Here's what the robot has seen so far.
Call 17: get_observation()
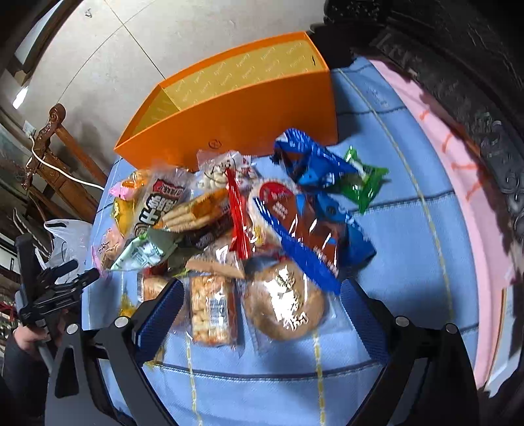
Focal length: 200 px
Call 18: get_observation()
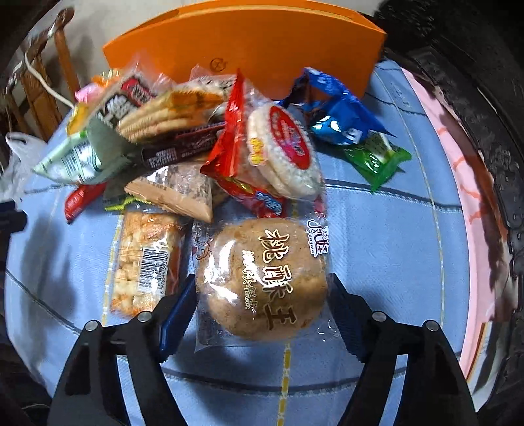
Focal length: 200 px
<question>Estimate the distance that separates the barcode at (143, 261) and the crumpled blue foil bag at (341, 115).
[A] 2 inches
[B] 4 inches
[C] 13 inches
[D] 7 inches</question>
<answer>[D]</answer>
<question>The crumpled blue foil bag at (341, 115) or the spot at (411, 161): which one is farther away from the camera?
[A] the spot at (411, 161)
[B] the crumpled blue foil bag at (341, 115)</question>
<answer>[A]</answer>
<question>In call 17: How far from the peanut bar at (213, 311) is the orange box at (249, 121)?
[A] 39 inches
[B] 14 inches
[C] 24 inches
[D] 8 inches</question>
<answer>[D]</answer>
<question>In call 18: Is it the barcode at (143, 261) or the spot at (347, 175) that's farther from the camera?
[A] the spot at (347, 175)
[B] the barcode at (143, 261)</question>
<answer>[A]</answer>
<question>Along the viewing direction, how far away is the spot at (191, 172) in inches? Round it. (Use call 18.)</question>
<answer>5 inches</answer>
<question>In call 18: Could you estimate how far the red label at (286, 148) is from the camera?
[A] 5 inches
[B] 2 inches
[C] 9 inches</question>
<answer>[A]</answer>
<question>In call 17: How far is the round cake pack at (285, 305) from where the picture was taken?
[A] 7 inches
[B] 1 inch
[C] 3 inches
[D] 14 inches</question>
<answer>[A]</answer>
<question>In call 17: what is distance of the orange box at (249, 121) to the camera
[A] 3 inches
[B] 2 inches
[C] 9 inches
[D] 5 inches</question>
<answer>[C]</answer>
